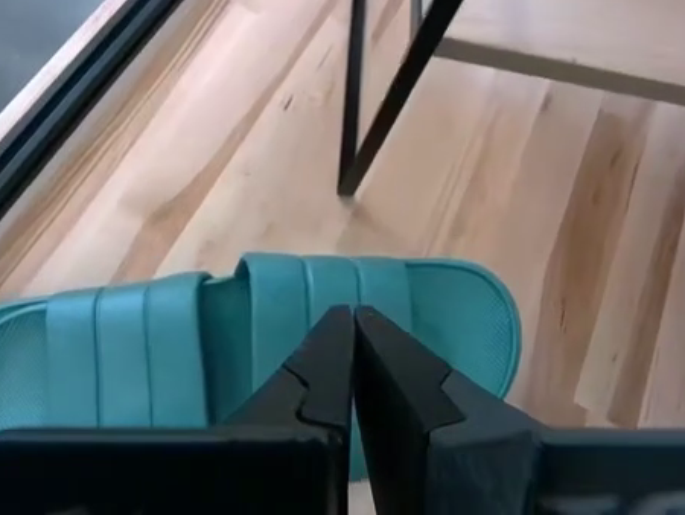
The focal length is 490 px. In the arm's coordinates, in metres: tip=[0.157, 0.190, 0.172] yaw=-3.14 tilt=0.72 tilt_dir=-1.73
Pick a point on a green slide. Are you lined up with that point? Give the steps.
Green slide: at (236, 346)
Spot straight below the gripper: (290, 392)
Offset right in the picture ≈ -0.030 m
Offset up in the picture ≈ 0.015 m
Picture right, in the arm's axes = (cos(yaw), sin(yaw)) = (cos(-3.14), sin(-3.14)) = (-1.000, -0.002)
Picture up, in the arm's axes = (-sin(yaw), cos(yaw)) = (0.002, -1.000)
Move = offset right · picture right + offset up · picture up = -0.030 · (-1.000, -0.002) + 0.015 · (0.002, -1.000) = (0.030, -0.015) m
Target = tip + move = (0.157, 0.190) + (0.030, -0.015) = (0.187, 0.175) m
Length of the move = √(0.030² + (-0.015)²) = 0.034 m
Lined up (within 0.02 m)? 0.034 ≥ 0.02, so no
